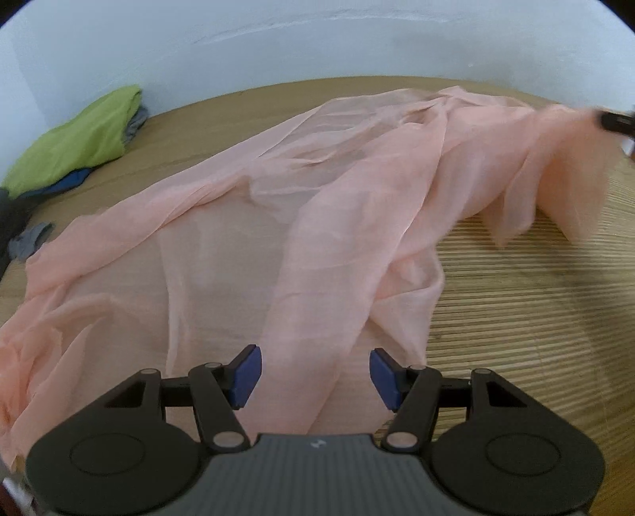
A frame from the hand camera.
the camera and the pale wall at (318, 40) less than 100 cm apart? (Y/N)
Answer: Y
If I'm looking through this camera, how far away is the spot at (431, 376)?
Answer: 9.3 cm.
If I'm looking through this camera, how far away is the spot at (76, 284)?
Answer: Close to 29.5 cm.
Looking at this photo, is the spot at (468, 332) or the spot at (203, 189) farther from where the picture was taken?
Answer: Farther: the spot at (203, 189)
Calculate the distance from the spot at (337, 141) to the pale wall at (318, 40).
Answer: roughly 37.1 cm
